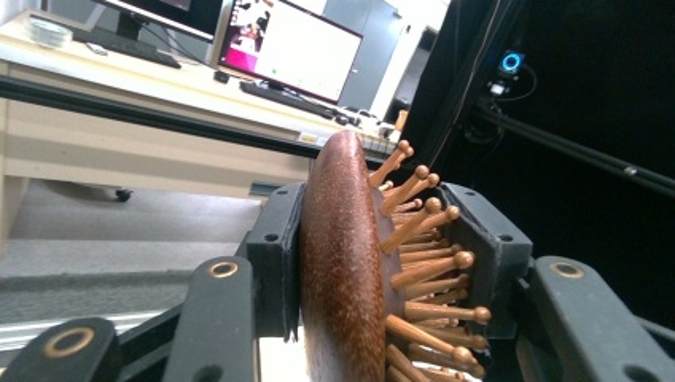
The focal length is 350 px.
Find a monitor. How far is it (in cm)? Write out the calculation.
Location: (287, 46)
Opposite edges: (228, 24), (350, 68)
Size in pixels = √((350 − 228)² + (68 − 24)²) = 130 px
Physical size ≈ 59.3 cm
Depth = focal length × physical size / size in pixels = 350 × 59.3 / 130 = 159.7 cm
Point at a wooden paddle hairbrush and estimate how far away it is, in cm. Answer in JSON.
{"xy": [357, 300], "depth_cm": 6.9}
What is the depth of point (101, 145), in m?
1.138
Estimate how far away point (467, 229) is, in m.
0.090
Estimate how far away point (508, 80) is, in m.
1.323
